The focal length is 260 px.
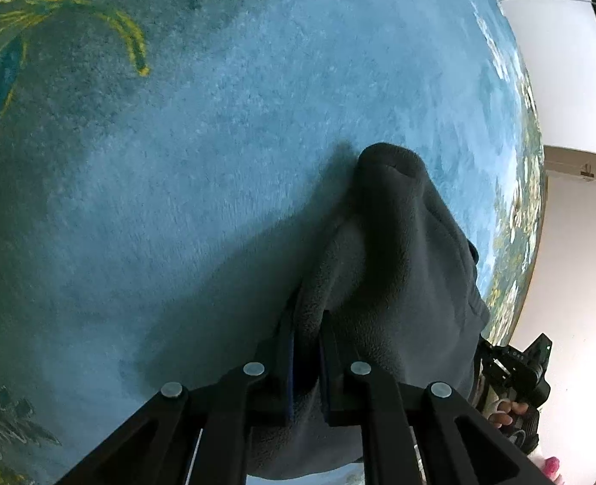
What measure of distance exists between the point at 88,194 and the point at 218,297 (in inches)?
3.53

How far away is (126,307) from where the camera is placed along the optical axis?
0.112m

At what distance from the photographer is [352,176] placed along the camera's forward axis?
17.6 cm

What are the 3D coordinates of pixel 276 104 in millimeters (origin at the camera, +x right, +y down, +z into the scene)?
(-13, -80, 137)

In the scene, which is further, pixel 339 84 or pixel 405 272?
pixel 339 84

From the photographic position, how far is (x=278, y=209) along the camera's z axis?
0.494ft

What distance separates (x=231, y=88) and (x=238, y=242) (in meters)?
0.085

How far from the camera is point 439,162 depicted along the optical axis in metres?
0.238

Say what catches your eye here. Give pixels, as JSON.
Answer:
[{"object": "dark grey fleece garment", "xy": [397, 264]}, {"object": "white wall", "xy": [581, 256]}]

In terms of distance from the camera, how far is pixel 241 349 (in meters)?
0.153

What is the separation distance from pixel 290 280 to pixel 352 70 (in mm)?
156

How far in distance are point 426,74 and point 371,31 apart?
0.280 feet

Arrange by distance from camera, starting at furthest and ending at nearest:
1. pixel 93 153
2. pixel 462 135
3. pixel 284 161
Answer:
pixel 462 135 → pixel 284 161 → pixel 93 153

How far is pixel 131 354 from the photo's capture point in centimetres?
11.6

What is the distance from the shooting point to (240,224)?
0.459 ft

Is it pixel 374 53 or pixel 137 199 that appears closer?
pixel 137 199

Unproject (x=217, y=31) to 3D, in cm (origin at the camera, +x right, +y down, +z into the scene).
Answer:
(-4.6, -11.8, 10.7)

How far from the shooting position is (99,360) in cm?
10.5
